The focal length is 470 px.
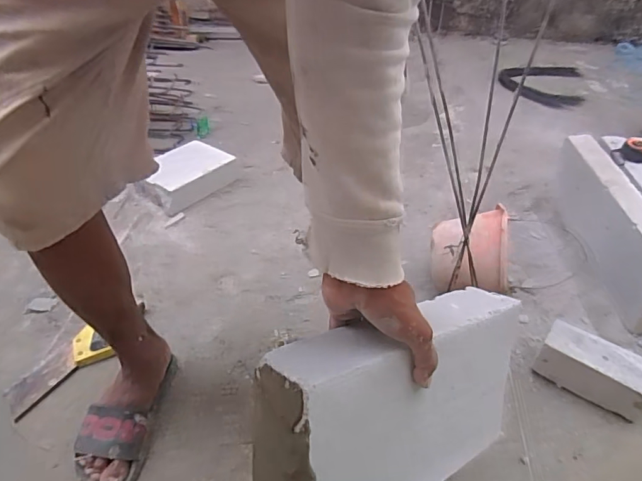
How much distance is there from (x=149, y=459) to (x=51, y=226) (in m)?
0.465

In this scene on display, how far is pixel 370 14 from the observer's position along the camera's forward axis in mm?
321

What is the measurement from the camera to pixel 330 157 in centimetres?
36.6

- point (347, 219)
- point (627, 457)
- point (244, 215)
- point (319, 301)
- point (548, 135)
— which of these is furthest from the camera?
point (548, 135)

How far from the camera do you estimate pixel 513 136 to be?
1.876m

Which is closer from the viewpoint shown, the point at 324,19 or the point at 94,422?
the point at 324,19

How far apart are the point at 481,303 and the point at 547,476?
41.4 centimetres

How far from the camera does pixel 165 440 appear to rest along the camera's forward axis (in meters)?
0.838

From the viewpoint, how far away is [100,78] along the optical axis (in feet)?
1.704

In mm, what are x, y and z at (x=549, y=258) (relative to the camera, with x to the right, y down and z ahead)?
(626, 49, 1223)

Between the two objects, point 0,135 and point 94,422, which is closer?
point 0,135

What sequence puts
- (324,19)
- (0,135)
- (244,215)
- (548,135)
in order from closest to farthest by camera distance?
(324,19), (0,135), (244,215), (548,135)

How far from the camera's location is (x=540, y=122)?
198.8 centimetres

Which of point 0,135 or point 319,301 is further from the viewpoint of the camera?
point 319,301

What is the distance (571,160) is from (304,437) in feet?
4.016

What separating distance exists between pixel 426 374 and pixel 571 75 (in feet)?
7.712

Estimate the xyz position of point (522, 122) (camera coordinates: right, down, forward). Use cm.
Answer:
(90.0, -52.7, 200.5)

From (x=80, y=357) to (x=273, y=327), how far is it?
1.241ft

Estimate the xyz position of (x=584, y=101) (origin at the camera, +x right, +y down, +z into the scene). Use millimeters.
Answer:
(1201, -635, 2020)

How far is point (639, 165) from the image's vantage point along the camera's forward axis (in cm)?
117.8

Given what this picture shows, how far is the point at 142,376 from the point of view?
83.3cm

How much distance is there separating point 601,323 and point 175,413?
0.947 meters

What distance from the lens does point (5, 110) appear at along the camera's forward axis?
479 millimetres
